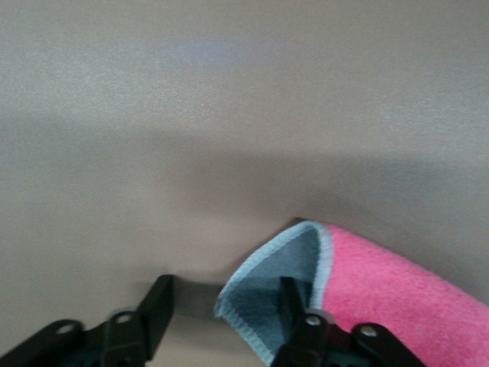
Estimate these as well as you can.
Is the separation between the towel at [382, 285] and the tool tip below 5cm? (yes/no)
No.
